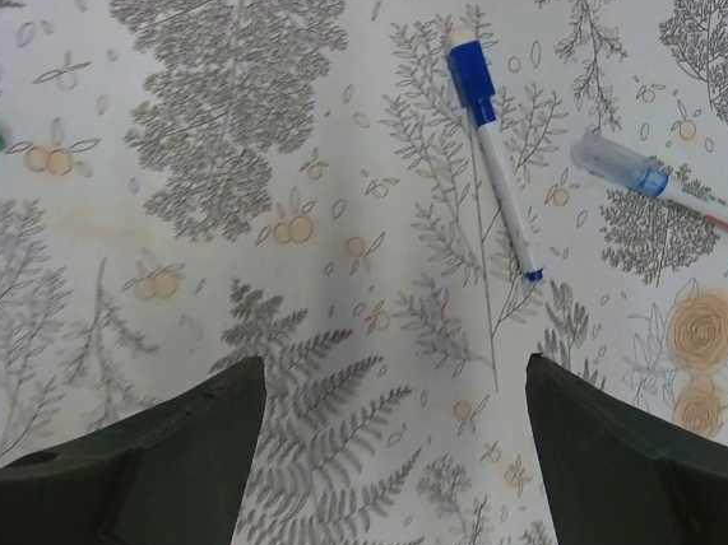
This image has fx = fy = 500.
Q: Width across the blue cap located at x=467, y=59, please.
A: 1.5 centimeters
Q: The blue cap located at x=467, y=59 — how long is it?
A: 3.3 centimeters
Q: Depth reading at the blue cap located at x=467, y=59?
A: 20.5 centimeters
